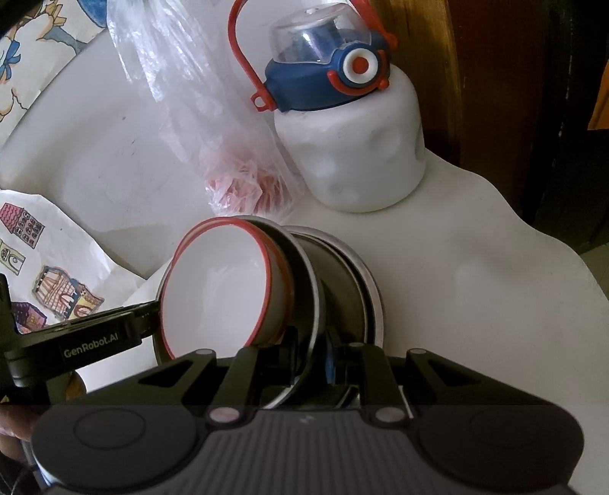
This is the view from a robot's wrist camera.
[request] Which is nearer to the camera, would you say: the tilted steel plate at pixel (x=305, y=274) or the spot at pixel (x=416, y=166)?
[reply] The tilted steel plate at pixel (x=305, y=274).
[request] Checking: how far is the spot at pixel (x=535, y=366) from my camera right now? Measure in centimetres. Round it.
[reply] 12 centimetres.
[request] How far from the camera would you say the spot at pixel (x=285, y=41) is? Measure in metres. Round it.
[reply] 0.13 metres.
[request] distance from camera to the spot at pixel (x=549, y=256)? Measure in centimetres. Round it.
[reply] 15 centimetres.
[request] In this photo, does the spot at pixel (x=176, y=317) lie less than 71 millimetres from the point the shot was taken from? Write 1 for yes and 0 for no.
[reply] 0
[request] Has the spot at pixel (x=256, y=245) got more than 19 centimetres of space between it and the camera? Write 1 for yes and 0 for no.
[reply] 0
